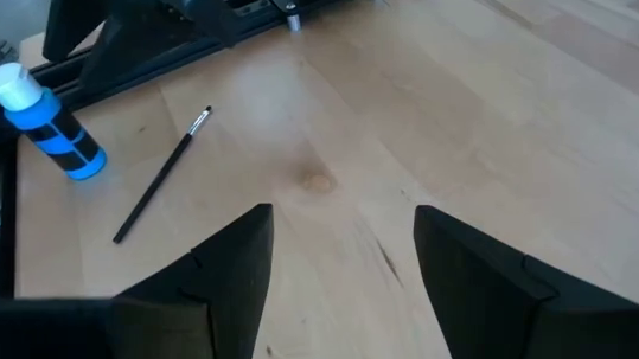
Before grasping the blue bottle @ (36,113), should you move the gripper right? (yes/no) Answer: No.
How far should I advance the hand so its fingertips are level with the blue bottle @ (36,113) in inches? Roughly is fine. Answer: 6 inches.
